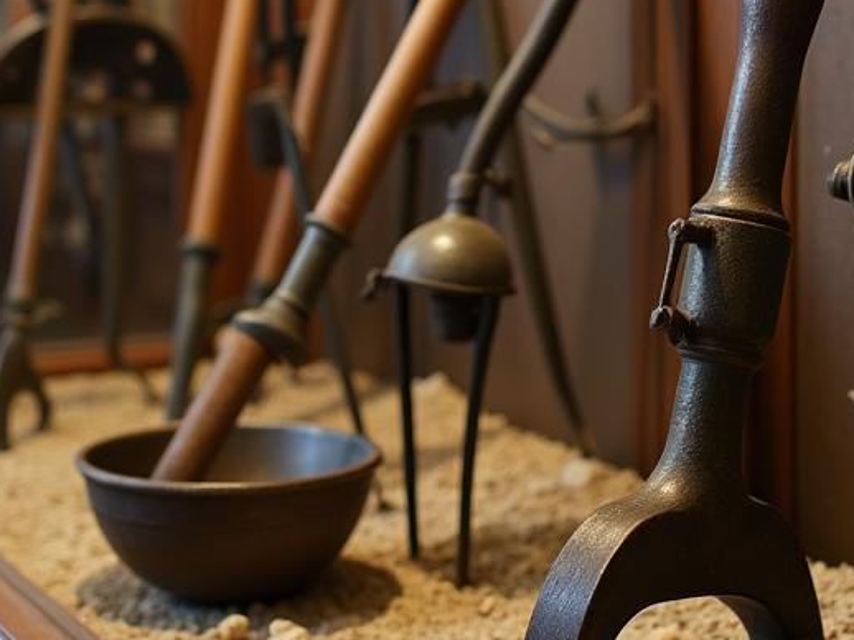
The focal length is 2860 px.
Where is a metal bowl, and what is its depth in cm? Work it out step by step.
Location: (231, 507)
Opposite edges: (99, 518), (365, 497)
Apparent span = √((365 - 99)² + (518 - 497)²) = 267 px
Real span ≈ 20.6 cm
Distance = focal length · real span / apparent span = 2860 · 20.6 / 267 = 220.7 cm
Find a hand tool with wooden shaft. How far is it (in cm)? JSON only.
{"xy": [762, 108], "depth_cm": 182.4}
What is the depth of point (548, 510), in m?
2.45
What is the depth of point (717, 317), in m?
1.79
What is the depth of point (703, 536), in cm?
179.4
